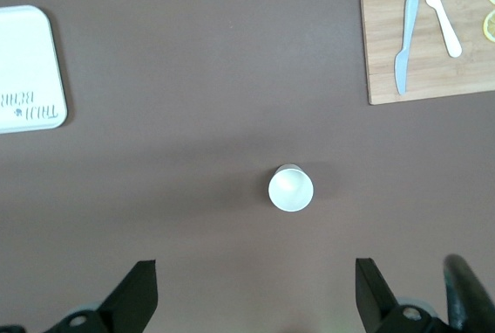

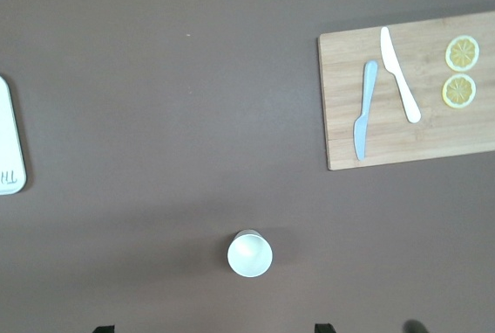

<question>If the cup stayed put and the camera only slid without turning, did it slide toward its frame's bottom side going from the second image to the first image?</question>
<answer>yes</answer>
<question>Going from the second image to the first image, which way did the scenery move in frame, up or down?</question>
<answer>up</answer>
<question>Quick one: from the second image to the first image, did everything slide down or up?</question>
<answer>up</answer>
